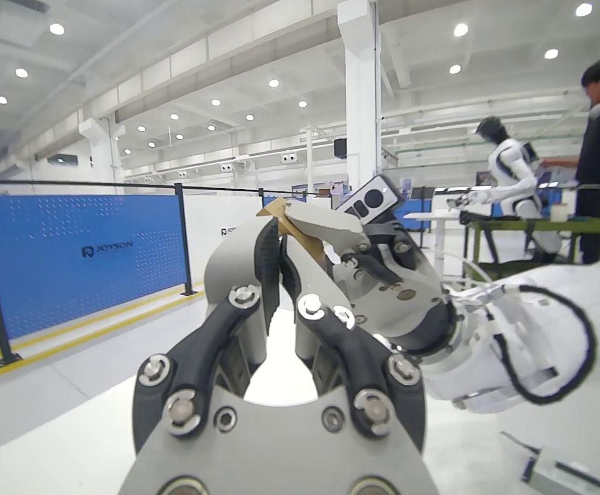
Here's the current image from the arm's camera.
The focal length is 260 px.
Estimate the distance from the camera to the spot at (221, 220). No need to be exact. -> 297 cm
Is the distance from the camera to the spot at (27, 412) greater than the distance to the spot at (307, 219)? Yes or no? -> yes
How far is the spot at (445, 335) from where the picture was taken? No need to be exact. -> 19 cm
